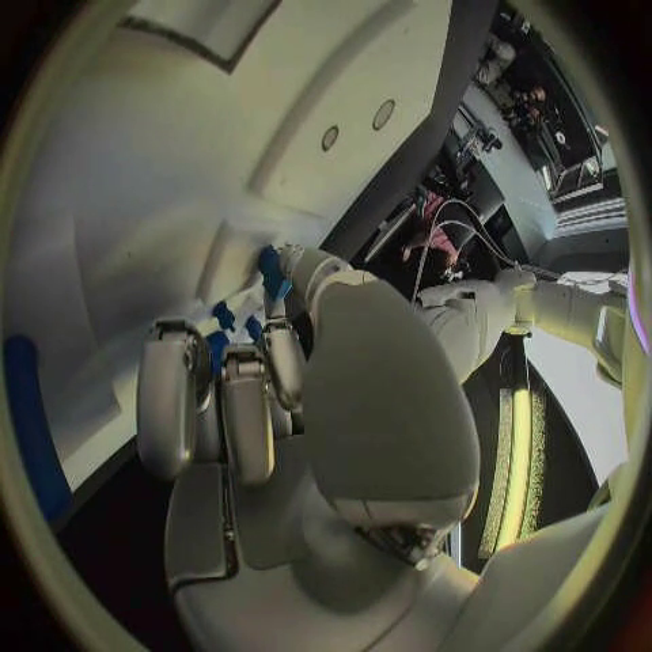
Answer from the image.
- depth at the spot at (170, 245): 6.1 centimetres
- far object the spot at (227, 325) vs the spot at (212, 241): the spot at (227, 325)
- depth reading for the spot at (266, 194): 8.4 centimetres
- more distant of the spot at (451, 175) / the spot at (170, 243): the spot at (451, 175)
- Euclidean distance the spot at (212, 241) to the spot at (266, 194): 3.4 centimetres
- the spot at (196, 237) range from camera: 7.1 centimetres
